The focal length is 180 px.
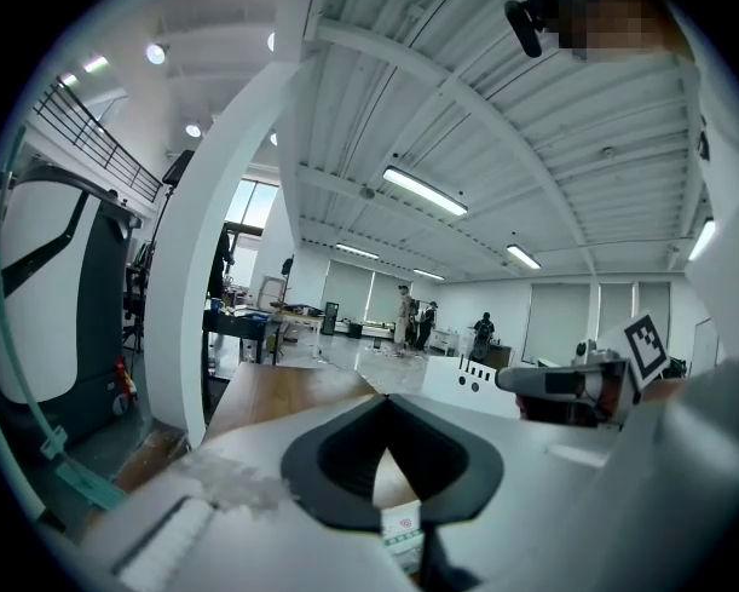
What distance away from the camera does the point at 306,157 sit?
2174 mm

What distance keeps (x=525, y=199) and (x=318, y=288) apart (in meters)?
5.196

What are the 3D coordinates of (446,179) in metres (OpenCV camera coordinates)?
(0.988, -1.526, 2.037)

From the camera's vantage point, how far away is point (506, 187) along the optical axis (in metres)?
1.782

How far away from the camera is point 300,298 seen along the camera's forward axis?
5.307 meters

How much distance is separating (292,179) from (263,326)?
223.6 cm

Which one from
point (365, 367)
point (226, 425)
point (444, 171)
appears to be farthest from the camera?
point (365, 367)

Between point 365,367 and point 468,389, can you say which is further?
point 365,367

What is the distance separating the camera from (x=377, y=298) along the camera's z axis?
532.8cm

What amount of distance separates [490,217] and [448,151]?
142.2 cm

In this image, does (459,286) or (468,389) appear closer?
(468,389)

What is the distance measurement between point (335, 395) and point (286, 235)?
5.969 m

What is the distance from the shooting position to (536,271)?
3569 mm

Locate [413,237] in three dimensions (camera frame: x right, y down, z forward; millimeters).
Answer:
(990, -1340, 4015)

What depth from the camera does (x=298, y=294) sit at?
17.383 feet

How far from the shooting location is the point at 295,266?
5.284 m

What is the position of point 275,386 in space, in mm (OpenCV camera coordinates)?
(-373, 352, 630)

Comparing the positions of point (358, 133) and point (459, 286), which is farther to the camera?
point (459, 286)

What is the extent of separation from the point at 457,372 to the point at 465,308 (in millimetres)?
3730

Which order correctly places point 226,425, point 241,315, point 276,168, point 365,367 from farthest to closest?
point 276,168
point 365,367
point 241,315
point 226,425

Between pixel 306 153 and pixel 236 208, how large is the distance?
499.8 centimetres

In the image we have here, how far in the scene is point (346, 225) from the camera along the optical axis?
4142mm

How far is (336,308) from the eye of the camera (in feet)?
17.352
